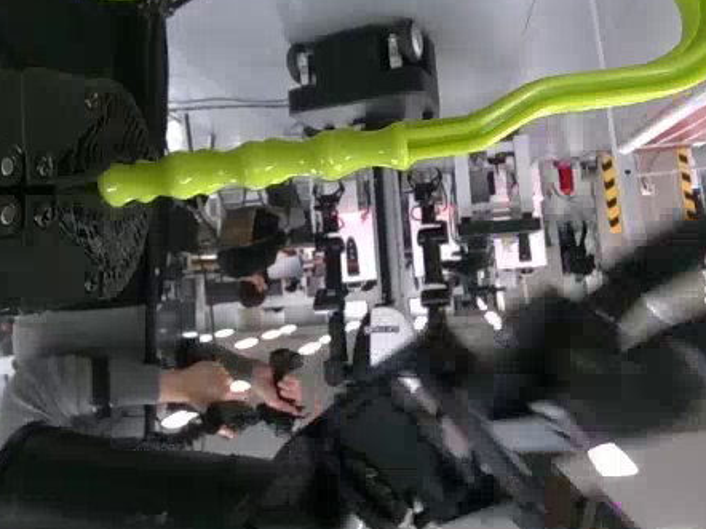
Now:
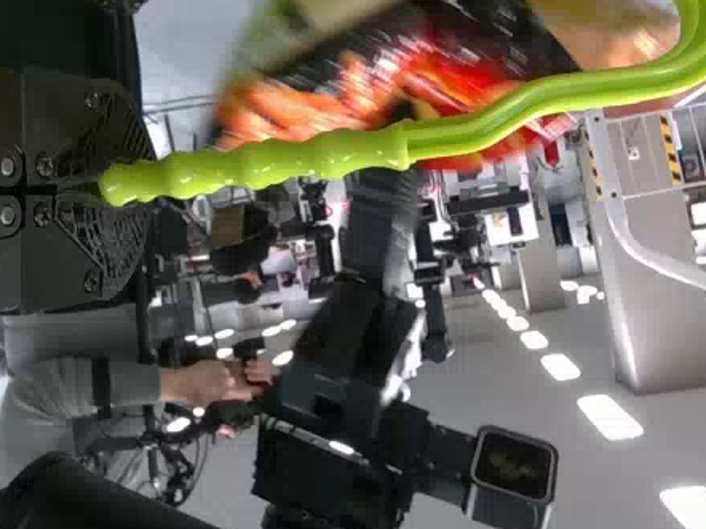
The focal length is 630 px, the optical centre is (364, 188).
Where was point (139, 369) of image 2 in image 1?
[140, 369]
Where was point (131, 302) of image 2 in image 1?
[141, 302]
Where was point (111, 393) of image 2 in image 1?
[110, 393]
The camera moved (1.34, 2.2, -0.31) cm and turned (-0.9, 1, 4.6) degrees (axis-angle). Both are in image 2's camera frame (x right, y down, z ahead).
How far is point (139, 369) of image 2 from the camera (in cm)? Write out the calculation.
Match in image 1: (140, 369)
Lens distortion: small
With the camera's turn undone = (140, 369) rotated by (0.9, -1, -4.6) degrees = (144, 377)
Shift in y = 377 - 369 = 8 px, too small to triangulate
Depth by eye ≈ 116.9 cm
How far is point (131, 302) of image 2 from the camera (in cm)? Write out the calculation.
Match in image 1: (141, 302)
Lens distortion: small
With the camera's turn undone = (141, 302) rotated by (0.9, -1, -4.6) degrees = (139, 310)
Shift in x = 139 - 131 = 8 px, too small to triangulate
Depth by eye ≈ 113.9 cm
